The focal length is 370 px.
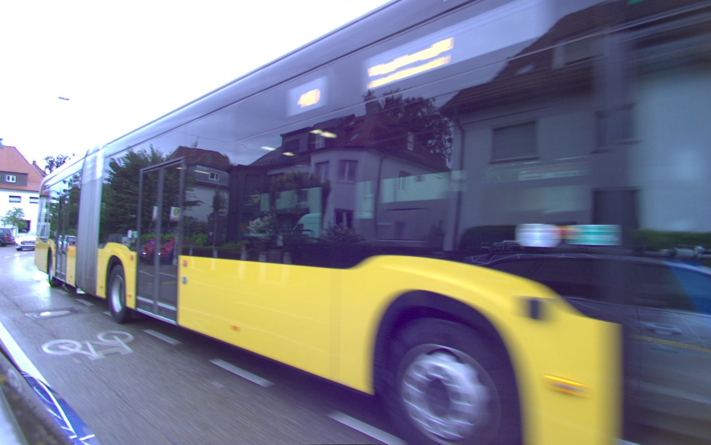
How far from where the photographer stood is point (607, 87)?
175cm

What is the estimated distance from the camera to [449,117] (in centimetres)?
223

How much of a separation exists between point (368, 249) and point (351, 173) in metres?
2.53

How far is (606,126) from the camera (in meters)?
1.76

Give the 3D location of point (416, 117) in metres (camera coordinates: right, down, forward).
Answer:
(0.41, -0.62, 2.28)

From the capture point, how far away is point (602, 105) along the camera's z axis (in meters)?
1.72

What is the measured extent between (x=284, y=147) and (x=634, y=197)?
3.65m

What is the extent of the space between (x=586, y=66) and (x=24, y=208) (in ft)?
202

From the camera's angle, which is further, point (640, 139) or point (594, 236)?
point (640, 139)

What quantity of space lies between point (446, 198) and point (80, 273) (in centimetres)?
790

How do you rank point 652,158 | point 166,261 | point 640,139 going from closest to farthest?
point 652,158 → point 640,139 → point 166,261

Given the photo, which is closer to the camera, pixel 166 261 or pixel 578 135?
pixel 578 135

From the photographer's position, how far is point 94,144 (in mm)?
7525

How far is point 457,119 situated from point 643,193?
2130 mm

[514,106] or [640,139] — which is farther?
[640,139]

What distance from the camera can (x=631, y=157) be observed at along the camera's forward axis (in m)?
3.06

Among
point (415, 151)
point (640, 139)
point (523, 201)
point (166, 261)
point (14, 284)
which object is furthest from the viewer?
point (14, 284)

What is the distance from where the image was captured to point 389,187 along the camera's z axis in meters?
2.51

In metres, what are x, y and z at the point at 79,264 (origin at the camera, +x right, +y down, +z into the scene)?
(-5.51, 0.85, 7.51)

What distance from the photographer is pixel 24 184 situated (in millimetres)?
46709

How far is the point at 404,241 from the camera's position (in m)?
2.41

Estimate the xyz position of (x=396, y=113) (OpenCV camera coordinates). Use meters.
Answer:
(0.30, -0.68, 2.42)

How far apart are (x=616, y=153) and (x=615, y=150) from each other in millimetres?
531
